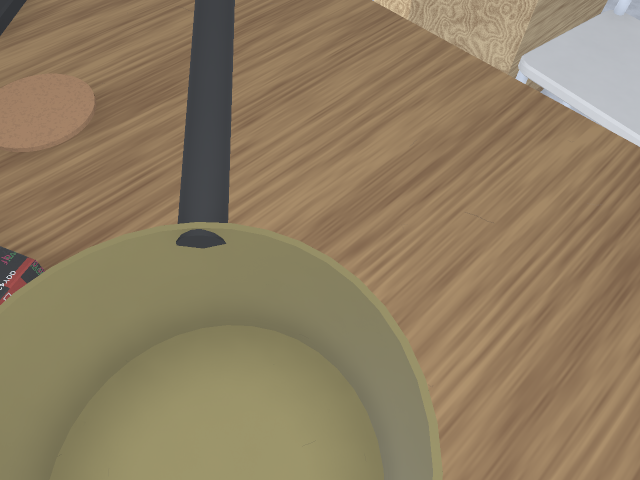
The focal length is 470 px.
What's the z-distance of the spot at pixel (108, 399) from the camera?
About 24.5 cm
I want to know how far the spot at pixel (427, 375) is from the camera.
About 26.0 cm
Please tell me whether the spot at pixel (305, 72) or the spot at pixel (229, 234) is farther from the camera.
The spot at pixel (305, 72)
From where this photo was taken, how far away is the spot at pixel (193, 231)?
About 19.7 cm
